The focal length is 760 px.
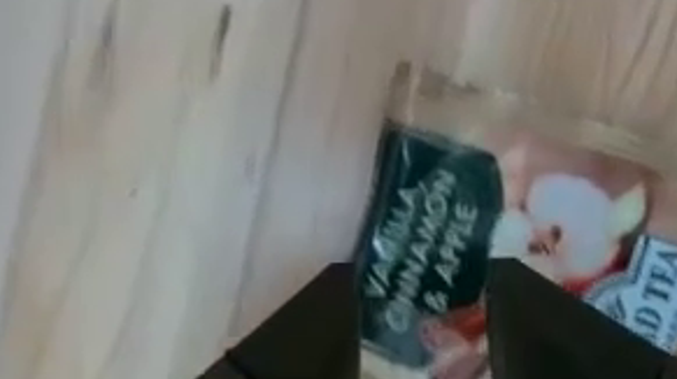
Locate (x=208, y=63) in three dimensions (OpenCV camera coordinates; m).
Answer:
(-0.027, -0.026, 0.157)

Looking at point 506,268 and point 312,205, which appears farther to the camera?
point 312,205

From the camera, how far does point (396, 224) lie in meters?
0.139

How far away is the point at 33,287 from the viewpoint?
0.539 feet

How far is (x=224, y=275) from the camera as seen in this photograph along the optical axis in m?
0.154

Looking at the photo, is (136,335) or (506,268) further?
(136,335)

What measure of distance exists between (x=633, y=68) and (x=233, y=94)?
0.256ft

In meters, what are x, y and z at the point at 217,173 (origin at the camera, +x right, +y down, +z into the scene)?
(-0.025, -0.003, 0.155)

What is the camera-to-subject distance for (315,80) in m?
0.151

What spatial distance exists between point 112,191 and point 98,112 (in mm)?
17

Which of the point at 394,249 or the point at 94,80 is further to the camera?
the point at 94,80

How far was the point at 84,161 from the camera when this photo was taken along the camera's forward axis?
163 millimetres

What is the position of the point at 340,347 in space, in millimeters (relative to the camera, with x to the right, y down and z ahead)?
(0, 17, 80)

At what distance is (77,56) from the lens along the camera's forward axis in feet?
0.538

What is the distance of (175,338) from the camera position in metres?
0.156

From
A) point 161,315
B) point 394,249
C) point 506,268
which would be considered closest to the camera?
point 506,268

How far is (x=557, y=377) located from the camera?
0.251 ft

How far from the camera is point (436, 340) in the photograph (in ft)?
0.439

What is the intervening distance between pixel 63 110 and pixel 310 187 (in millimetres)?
58

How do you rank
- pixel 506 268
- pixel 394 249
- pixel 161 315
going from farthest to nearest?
pixel 161 315 → pixel 394 249 → pixel 506 268
